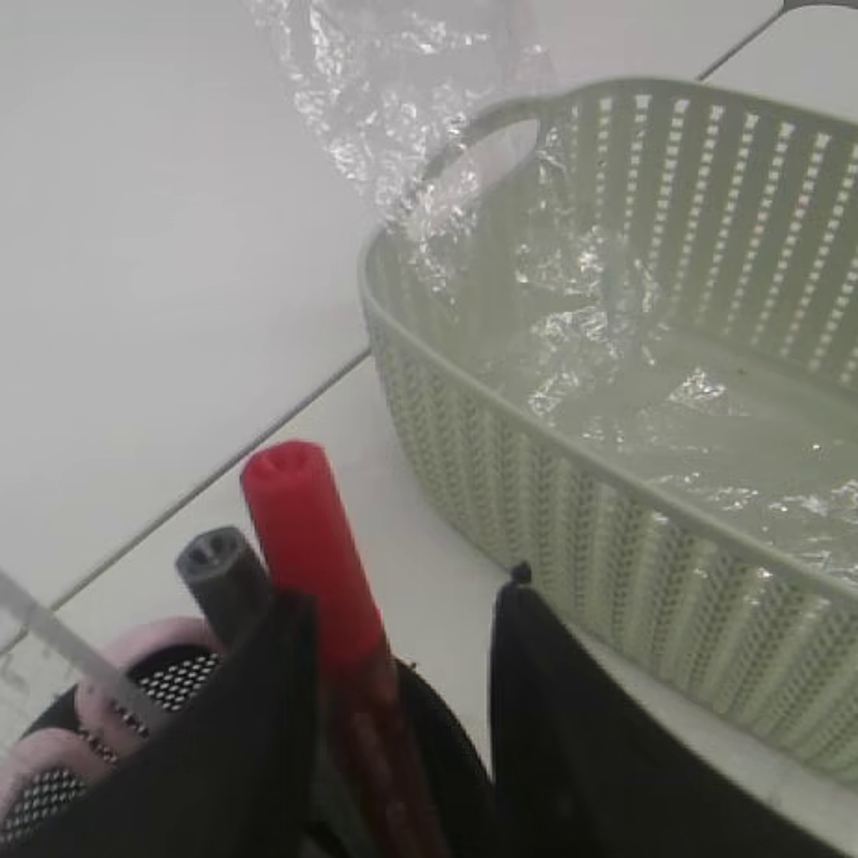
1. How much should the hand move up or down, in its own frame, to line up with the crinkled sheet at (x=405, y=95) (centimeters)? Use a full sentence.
Measured in the wrist cam image, the crinkled sheet at (x=405, y=95)'s vertical distance from the end effector's aim line is 6.8 cm up.
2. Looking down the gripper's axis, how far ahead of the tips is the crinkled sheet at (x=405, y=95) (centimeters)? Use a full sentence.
Counting only the direction the gripper points, the crinkled sheet at (x=405, y=95) is ahead of the jaw tips by 16.5 cm.
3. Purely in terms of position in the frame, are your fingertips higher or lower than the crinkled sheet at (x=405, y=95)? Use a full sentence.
In the frame, the fingertips appear lower than the crinkled sheet at (x=405, y=95).
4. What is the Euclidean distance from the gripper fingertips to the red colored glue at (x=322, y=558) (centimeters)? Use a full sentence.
From the fingertips, the distance to the red colored glue at (x=322, y=558) comes to 2.2 cm.
